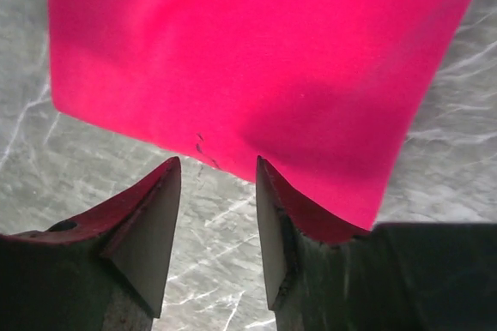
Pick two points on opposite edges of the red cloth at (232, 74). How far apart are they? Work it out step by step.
Actual span ≈ 23.5 cm
Endpoints: (51, 74), (433, 74)
Span in pixels = 433 - 51 = 382 px
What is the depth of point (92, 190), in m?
0.308
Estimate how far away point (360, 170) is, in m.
0.188
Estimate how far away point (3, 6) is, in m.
0.256
